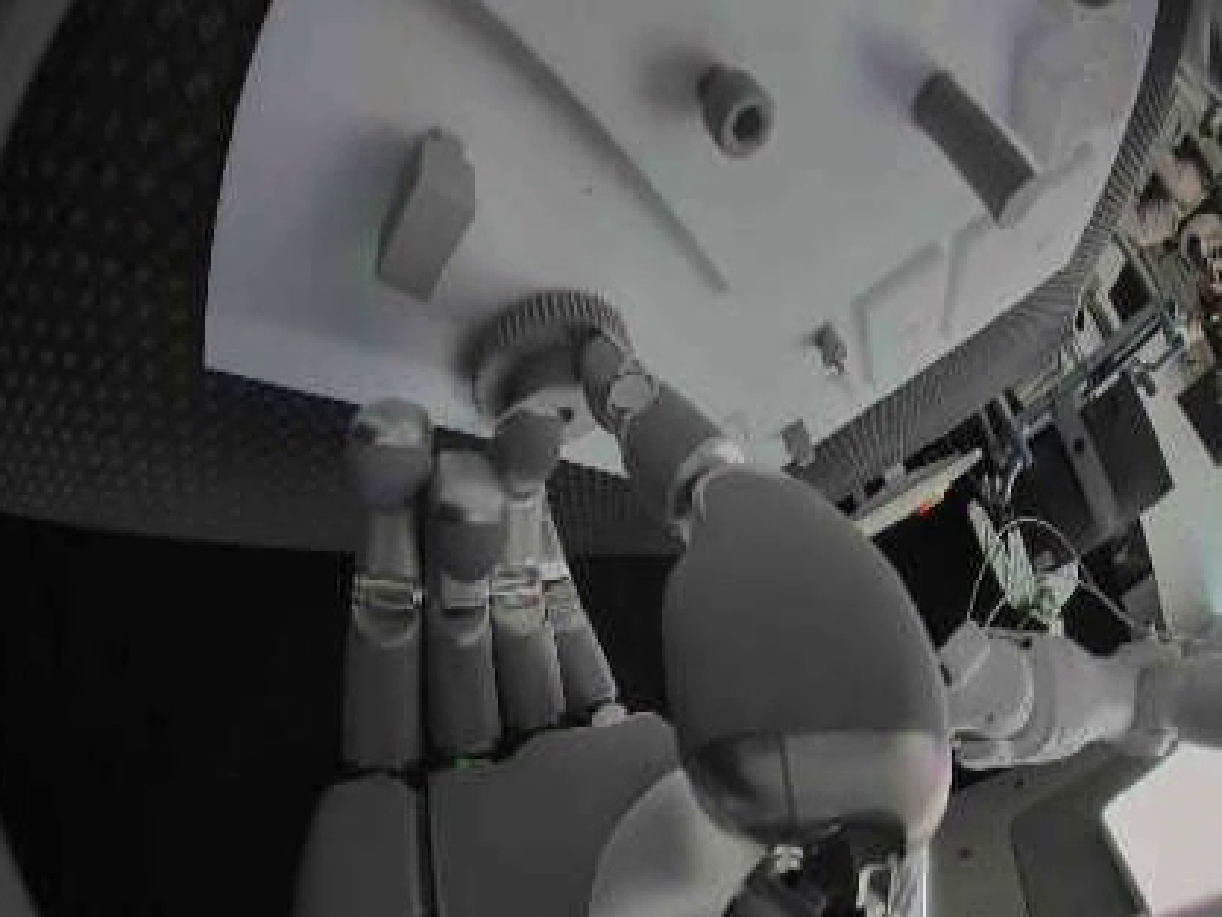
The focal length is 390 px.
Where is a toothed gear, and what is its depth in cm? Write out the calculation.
Position in the image: (537, 323)
Endpoints: (472, 376), (610, 305)
Size in the image = √((610 − 472)² + (376 − 305)²) = 155 px
True size ≈ 4.8 cm
Distance = focal length × true size / size in the image = 390 × 4.8 / 155 = 12.1 cm
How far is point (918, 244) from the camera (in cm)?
13.7
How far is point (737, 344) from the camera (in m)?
0.172
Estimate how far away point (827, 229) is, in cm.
11.5
